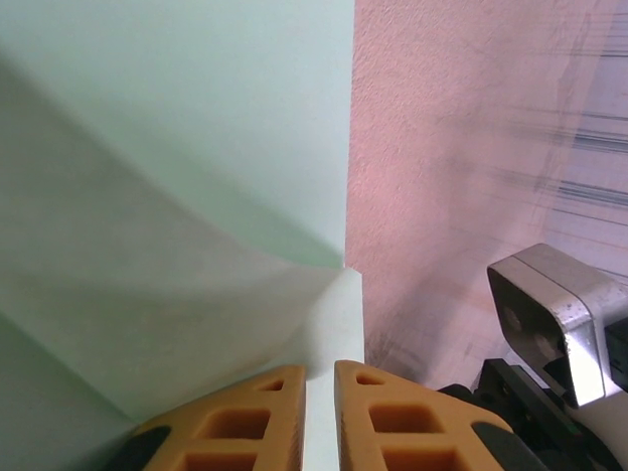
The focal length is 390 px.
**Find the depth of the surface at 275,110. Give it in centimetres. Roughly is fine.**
7cm.

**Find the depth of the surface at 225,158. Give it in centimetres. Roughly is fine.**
6cm.

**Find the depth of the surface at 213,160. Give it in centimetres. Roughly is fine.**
6cm.

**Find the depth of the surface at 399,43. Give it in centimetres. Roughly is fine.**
9cm.

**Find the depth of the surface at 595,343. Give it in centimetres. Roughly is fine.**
12cm.

